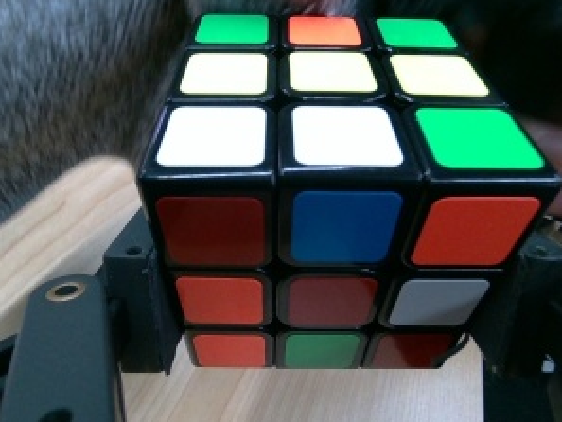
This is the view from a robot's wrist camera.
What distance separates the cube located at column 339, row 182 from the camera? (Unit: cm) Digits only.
6.2

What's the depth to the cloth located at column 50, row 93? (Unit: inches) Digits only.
4.7

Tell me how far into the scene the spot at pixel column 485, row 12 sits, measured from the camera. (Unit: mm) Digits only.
107

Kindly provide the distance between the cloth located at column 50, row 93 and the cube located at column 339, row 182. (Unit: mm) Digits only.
102

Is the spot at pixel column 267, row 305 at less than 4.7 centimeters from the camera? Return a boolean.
false

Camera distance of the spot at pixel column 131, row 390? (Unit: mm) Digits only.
176

